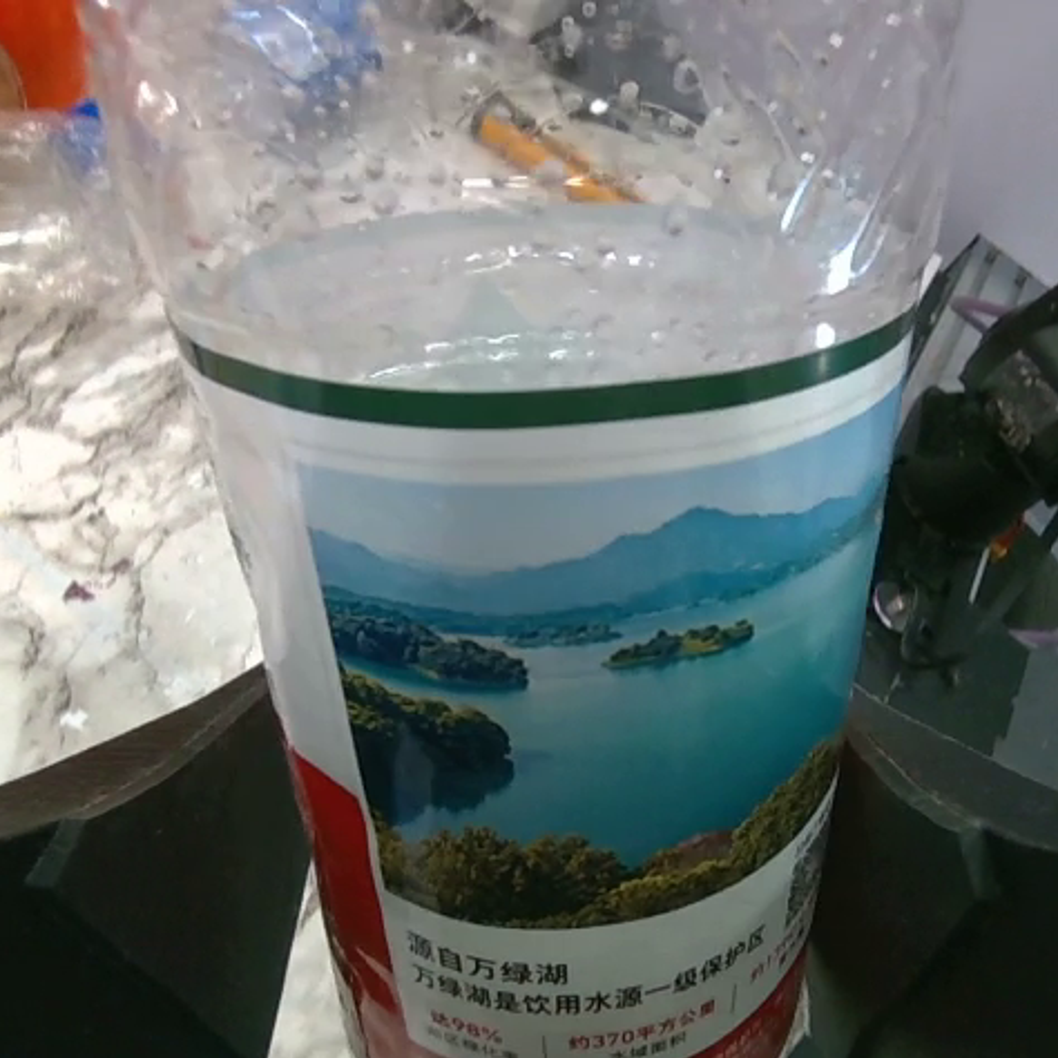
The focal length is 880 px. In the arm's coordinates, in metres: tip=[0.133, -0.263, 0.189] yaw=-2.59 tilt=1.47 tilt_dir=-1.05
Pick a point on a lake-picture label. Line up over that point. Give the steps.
Lake-picture label: pixel (581, 670)
Spot straight below the gripper: (372, 888)
Error right in the picture ≈ -0.021 m (as if seen from straight overhead; perspective puts the point's pixel right of the landing spot)
Error up in the picture ≈ -0.039 m (as if seen from straight overhead; perspective puts the point's pixel above the landing spot)
Picture right, in the arm's axes = (cos(yaw), sin(yaw)) = (cos(-2.59), sin(-2.59)) = (-0.852, -0.524)
Picture up, in the arm's axes = (-sin(yaw), cos(yaw)) = (0.524, -0.852)
Move = error right · picture right + error up · picture up = -0.021 · (-0.852, -0.524) + (-0.039) · (0.524, -0.852) = (-0.003, 0.044) m
Goal = tip + move = (0.133, -0.263) + (-0.003, 0.044) = (0.130, -0.219) m
Distance to move = √((-0.003)² + 0.044²) = 0.044 m
Lined up to begin with (within 0.02 m)? 0.044 ≥ 0.02, so no
